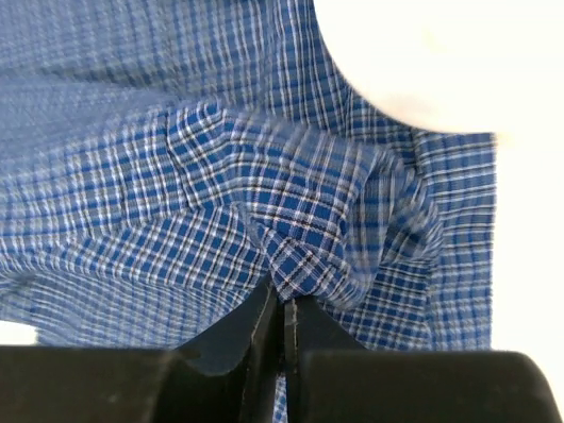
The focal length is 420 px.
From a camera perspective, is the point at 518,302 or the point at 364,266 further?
the point at 518,302

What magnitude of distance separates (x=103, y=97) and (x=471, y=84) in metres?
0.176

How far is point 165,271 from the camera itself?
0.609 ft

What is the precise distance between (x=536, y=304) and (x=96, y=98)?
9.71 inches

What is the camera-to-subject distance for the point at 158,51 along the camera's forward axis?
0.219 metres

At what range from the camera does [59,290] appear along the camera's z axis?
0.247m

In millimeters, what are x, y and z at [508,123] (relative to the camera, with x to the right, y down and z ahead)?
(102, -40, 184)

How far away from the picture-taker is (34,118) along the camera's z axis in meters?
0.216

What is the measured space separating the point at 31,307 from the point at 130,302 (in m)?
0.072

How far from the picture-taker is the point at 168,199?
0.180 m

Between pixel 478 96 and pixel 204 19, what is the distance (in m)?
0.134

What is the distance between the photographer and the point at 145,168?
178mm

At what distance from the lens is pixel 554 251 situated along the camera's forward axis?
0.643ft

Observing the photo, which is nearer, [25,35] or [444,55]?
[444,55]

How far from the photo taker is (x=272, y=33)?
19.8cm

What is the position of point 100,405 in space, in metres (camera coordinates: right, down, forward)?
(-0.015, 0.016, 0.034)

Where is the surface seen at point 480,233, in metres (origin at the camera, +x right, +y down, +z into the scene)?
(0.094, 0.010, 0.191)

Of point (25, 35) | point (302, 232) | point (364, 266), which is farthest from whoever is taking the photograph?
point (25, 35)

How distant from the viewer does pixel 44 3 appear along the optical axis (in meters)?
0.229

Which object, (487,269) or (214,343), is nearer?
(214,343)

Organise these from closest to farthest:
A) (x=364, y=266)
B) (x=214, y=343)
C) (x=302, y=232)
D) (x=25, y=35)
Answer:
(x=214, y=343), (x=302, y=232), (x=364, y=266), (x=25, y=35)

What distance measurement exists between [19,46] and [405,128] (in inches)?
8.28
